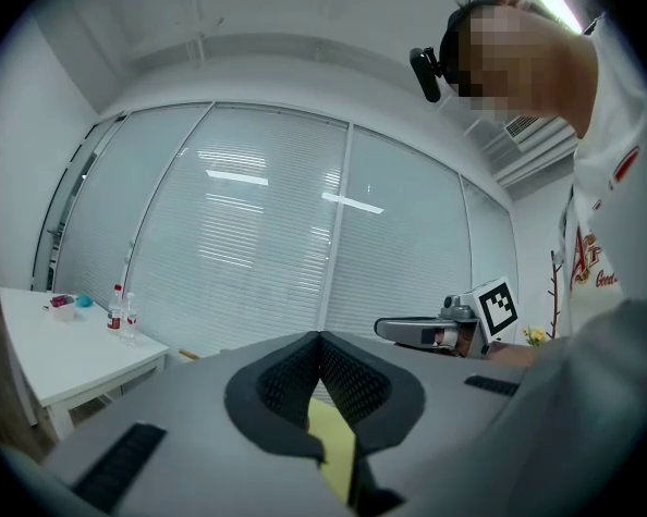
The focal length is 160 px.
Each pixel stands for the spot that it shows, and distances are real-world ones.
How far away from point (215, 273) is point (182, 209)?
0.420m

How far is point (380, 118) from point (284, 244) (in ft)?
4.353

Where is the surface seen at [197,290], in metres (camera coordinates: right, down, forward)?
(-0.602, 0.158, 0.666)

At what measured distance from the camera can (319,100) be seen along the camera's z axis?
0.990 m

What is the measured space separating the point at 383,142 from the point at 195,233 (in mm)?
1382

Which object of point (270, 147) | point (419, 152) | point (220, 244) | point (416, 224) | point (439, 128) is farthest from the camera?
point (439, 128)

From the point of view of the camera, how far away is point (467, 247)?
103.0 cm

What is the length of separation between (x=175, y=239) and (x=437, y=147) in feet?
6.911

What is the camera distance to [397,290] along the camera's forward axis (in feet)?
2.809

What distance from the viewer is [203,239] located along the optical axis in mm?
706

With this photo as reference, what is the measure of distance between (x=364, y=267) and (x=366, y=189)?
0.466m

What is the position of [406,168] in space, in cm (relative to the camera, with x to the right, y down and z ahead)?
(61.0, -65.0, 103.1)

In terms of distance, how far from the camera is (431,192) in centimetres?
104.0

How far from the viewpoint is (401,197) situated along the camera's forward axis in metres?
0.967

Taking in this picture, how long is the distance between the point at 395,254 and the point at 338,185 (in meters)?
0.512

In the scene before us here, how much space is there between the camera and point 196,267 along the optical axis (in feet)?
2.233

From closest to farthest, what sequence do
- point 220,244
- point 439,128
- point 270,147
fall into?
1. point 220,244
2. point 270,147
3. point 439,128

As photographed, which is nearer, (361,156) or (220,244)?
(220,244)

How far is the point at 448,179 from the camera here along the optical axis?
43.98 inches

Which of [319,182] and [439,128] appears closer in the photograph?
[319,182]

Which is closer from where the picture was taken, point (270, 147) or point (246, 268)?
point (246, 268)

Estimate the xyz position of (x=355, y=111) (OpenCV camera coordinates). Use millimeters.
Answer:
(270, -1178, 1036)

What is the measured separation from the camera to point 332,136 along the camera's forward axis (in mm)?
960
